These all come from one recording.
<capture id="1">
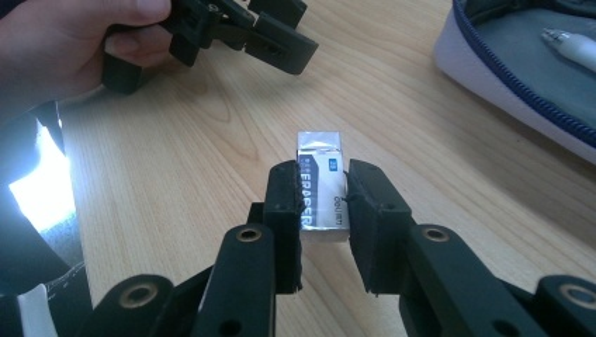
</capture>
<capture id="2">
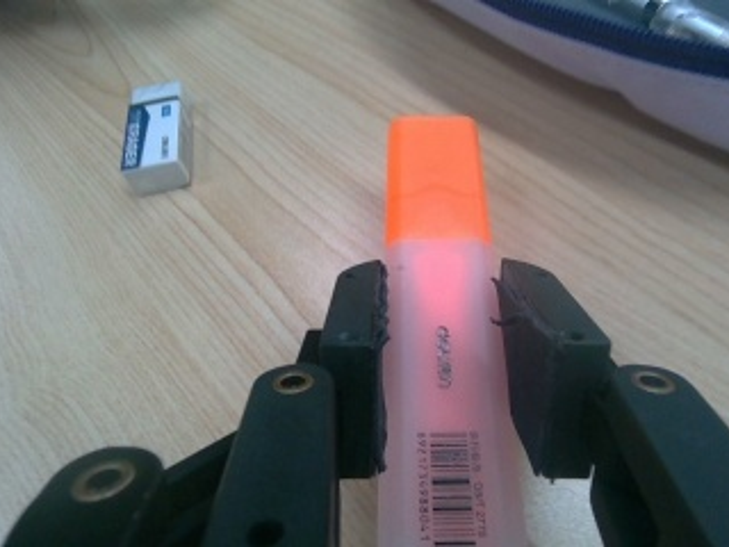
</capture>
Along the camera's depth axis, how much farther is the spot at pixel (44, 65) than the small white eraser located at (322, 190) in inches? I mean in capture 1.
About 3.5 inches.
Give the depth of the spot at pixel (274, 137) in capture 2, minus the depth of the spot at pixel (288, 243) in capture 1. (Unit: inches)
3.9 inches.
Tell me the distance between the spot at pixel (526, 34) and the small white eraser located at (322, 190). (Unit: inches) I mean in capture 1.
About 6.9 inches.
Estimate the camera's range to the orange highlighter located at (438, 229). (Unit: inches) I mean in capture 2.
About 3.6 inches.
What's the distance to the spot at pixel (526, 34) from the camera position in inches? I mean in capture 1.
About 7.0 inches.
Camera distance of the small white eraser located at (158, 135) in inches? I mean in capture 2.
About 6.4 inches.
